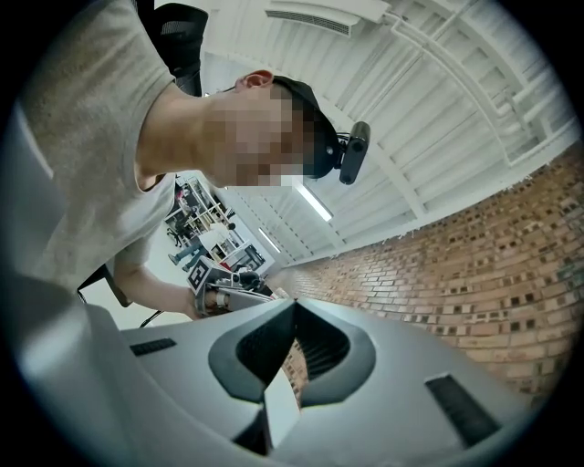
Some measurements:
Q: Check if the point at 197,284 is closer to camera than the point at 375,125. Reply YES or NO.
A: YES
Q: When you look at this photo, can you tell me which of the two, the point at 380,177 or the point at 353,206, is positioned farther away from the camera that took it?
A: point at 353,206
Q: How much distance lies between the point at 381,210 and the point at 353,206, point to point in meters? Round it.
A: 0.5
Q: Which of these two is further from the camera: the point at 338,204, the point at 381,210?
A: point at 338,204
